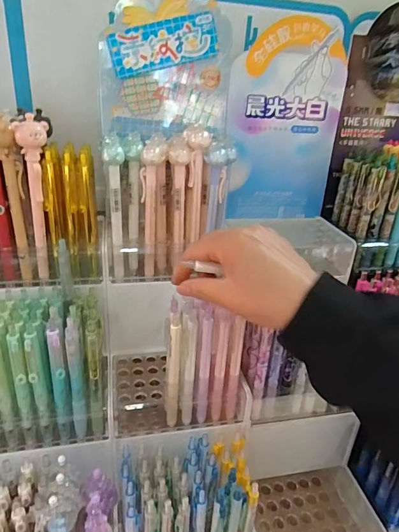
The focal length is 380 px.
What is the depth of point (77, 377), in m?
0.35
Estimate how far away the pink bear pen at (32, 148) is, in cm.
35.7
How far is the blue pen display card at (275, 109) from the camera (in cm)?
45.2
